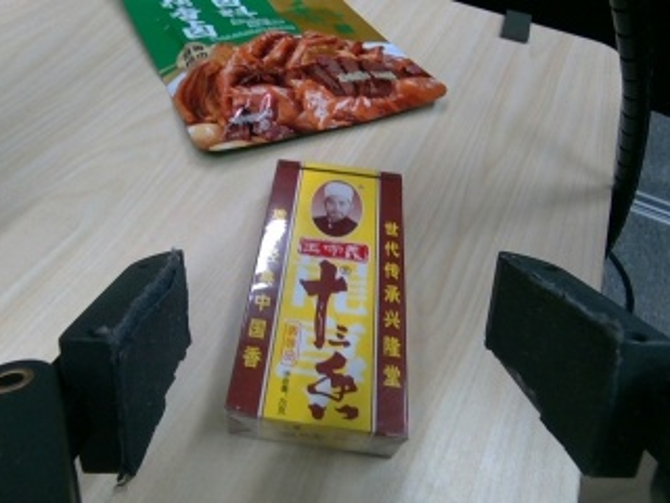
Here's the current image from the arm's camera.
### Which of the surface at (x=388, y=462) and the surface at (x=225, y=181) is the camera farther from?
surface at (x=225, y=181)

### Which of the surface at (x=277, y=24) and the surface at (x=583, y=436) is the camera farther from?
surface at (x=277, y=24)

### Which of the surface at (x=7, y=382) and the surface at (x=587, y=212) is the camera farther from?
surface at (x=587, y=212)

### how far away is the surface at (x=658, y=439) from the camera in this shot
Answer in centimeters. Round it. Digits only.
7

